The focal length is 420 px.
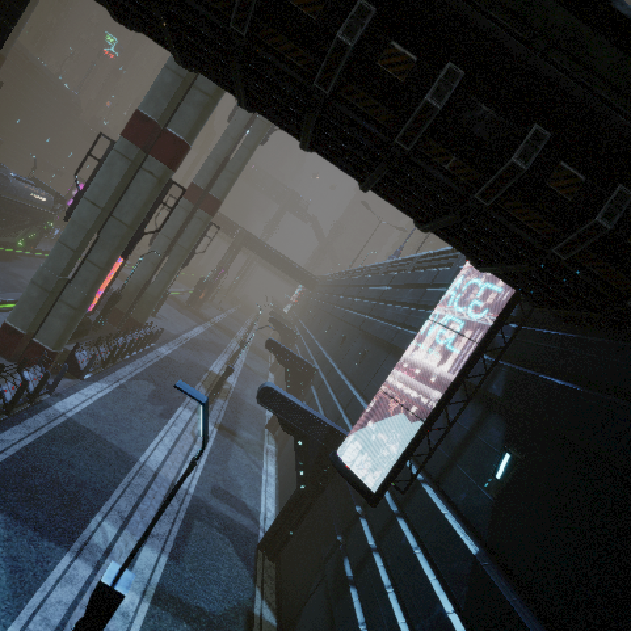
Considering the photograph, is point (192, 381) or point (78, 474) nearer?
point (78, 474)

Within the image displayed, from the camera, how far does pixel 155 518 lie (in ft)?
20.4

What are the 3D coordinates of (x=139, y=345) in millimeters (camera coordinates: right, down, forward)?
(-10308, 1756, 23630)

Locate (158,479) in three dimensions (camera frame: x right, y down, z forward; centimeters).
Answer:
(-540, 559, 1386)

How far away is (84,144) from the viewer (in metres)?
58.2

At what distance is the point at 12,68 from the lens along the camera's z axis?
39988 millimetres

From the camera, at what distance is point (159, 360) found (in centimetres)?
2508

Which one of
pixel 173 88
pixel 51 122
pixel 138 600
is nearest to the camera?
pixel 138 600

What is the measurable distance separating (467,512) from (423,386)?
4947 mm

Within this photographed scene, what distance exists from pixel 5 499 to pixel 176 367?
1658cm

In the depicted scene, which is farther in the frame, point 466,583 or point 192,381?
point 192,381

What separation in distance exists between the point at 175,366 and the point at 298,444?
14613mm

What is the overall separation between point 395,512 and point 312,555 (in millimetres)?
4160

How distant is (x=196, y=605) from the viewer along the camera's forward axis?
33.4 ft

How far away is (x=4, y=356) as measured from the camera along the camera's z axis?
1437cm

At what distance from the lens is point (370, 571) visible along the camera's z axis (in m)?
9.15

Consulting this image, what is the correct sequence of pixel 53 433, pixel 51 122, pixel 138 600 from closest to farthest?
pixel 138 600, pixel 53 433, pixel 51 122

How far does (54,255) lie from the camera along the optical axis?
47.2 ft

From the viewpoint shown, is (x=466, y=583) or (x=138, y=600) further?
(x=138, y=600)

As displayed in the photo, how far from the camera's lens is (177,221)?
25022 millimetres

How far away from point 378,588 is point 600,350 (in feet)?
20.1

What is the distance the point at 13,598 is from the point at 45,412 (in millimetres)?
6897

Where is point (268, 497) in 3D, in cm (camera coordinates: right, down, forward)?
(-209, 782, 1785)
